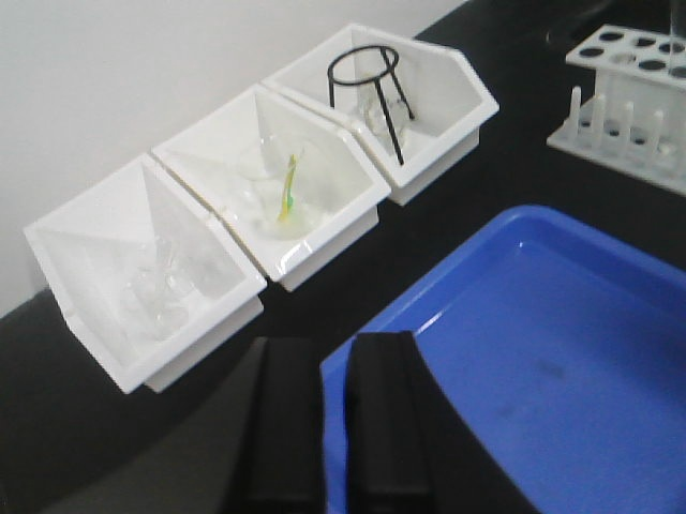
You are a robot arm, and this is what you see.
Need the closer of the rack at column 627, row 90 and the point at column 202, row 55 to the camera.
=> The rack at column 627, row 90
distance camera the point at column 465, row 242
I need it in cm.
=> ~50.1 cm
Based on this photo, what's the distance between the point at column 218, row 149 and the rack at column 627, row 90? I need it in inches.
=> ~17.8 in
